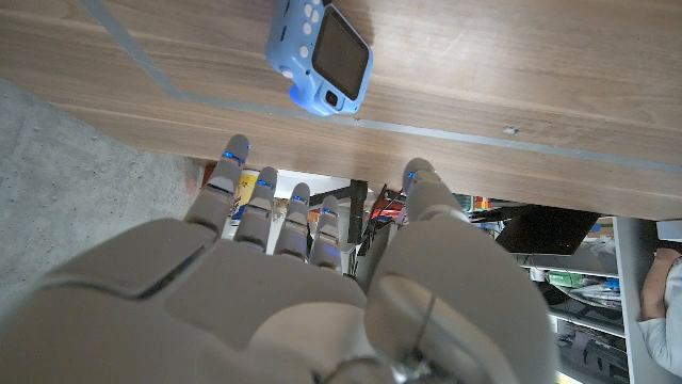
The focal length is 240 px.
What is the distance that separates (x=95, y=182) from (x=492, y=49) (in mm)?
651

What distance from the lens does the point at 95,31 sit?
8.35 inches

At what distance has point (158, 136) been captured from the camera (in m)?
0.434

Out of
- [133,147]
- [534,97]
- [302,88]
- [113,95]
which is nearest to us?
[302,88]

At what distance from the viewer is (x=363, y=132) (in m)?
0.338

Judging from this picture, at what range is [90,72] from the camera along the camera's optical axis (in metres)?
0.270

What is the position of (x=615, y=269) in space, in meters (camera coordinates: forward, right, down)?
(1.478, 1.745, 0.414)

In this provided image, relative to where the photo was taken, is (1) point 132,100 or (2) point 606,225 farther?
(2) point 606,225

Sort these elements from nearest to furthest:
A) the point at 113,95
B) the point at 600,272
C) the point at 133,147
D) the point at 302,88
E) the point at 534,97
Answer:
the point at 302,88
the point at 534,97
the point at 113,95
the point at 133,147
the point at 600,272

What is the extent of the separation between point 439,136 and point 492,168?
0.519 feet

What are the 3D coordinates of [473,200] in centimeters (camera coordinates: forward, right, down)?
(66.8, 38.8, 0.6)

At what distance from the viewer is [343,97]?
0.177 meters

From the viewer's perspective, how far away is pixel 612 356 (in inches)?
59.20

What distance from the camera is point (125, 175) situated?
51.9cm

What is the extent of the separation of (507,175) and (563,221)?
0.430 metres

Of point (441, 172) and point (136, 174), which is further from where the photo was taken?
point (136, 174)

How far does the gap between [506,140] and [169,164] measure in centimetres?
77.6

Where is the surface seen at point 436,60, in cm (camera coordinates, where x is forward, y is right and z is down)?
(20.1, 8.5, -10.8)

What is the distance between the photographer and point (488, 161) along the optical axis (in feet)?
1.264

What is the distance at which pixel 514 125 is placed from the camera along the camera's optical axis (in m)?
0.281

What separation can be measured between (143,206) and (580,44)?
77.9 cm

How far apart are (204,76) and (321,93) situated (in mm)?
170

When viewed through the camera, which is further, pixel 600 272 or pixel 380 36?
pixel 600 272
